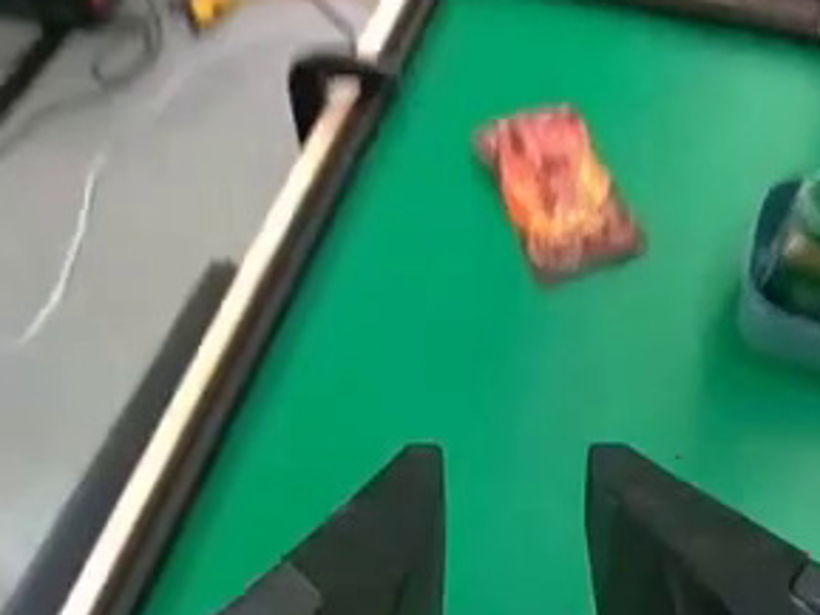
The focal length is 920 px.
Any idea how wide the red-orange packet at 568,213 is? 7.3 cm
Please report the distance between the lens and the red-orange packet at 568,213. 59.7 cm
